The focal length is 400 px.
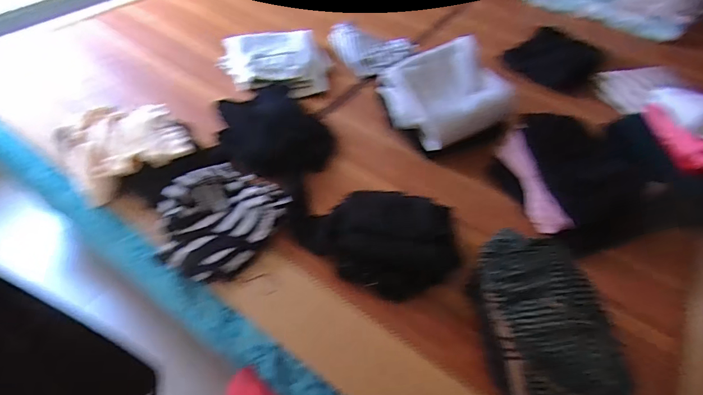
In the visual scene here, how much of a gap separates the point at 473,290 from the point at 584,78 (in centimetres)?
83.4

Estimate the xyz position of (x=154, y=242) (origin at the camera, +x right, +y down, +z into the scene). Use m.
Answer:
(-0.339, 0.078, 0.695)

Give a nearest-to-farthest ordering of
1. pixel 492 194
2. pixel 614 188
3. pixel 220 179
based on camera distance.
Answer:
pixel 220 179 → pixel 492 194 → pixel 614 188

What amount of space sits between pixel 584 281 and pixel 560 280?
29 millimetres

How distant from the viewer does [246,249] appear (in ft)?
2.244

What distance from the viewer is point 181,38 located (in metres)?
1.282

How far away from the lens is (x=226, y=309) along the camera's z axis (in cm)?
64.9

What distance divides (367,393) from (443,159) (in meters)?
0.528

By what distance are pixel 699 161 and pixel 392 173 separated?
564 millimetres

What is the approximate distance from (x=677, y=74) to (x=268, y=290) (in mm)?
1200

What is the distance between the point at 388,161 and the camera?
36.13 inches

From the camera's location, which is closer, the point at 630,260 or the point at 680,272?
the point at 680,272

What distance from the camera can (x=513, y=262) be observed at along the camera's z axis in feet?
1.926

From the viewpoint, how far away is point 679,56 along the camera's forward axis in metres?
1.144

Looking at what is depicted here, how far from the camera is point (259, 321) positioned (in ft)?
2.142

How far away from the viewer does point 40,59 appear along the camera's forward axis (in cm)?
115.5

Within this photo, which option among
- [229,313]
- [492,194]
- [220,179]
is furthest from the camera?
[492,194]

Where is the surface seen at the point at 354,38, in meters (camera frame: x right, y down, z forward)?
(0.009, -0.472, 1.200)

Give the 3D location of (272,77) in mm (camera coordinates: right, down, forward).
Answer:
(-200, -303, 1013)

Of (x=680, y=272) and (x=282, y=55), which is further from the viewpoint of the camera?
(x=282, y=55)

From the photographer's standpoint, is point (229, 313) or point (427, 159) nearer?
point (229, 313)

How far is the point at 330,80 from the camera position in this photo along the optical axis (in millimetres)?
1081

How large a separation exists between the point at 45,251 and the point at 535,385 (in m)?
1.554
